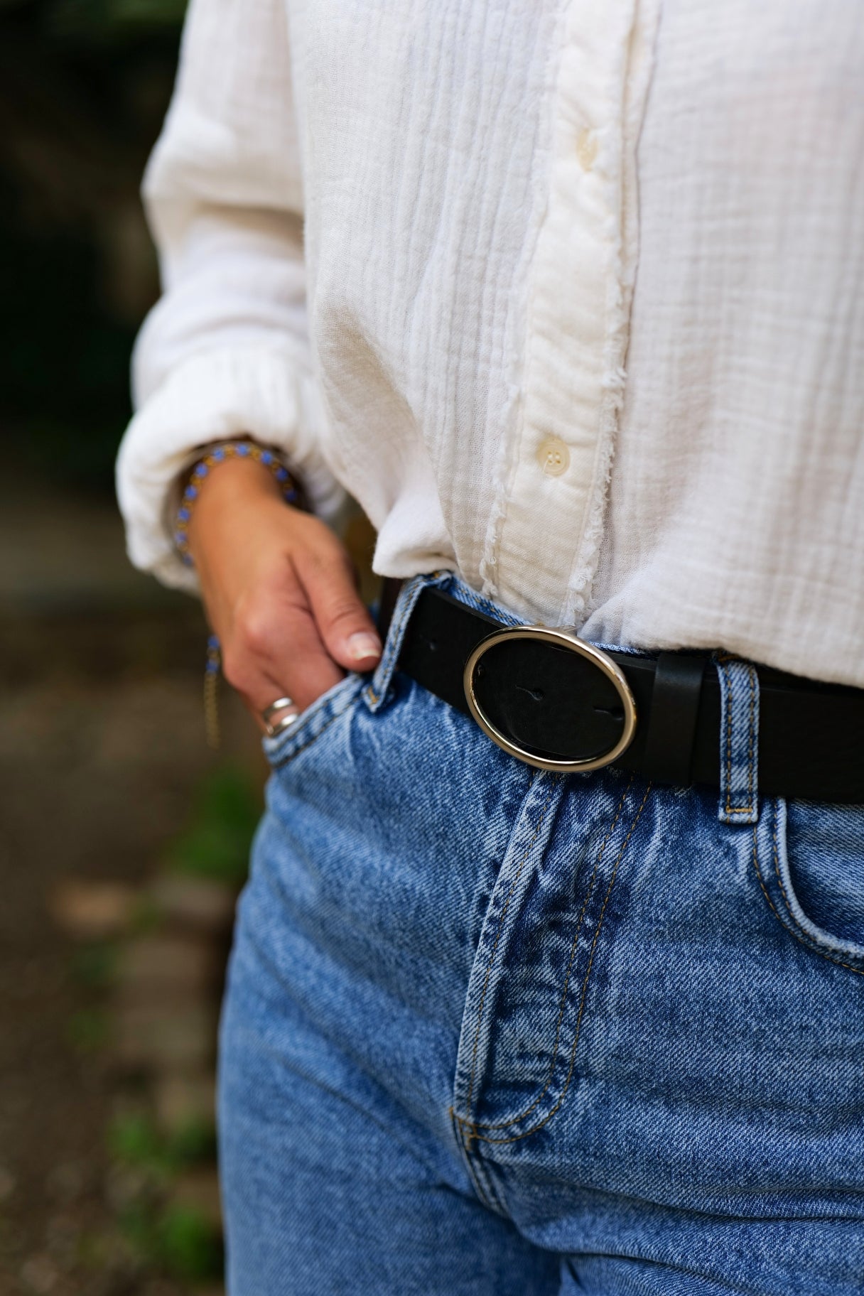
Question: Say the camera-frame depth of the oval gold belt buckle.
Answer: Approximately 57.1 centimeters.

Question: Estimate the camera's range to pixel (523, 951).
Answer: Approximately 59.2 centimeters.

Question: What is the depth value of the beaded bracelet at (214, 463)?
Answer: Approximately 75.2 centimeters.

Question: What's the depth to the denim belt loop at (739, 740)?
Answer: Approximately 56.0 centimeters.

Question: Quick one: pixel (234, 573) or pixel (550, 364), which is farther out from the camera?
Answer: Pixel (234, 573).

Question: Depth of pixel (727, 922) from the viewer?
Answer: Approximately 56.9 centimeters.

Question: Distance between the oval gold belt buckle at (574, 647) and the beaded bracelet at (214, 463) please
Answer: Approximately 23.9 centimeters.

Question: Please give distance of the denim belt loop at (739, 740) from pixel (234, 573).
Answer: Approximately 24.1 centimeters.

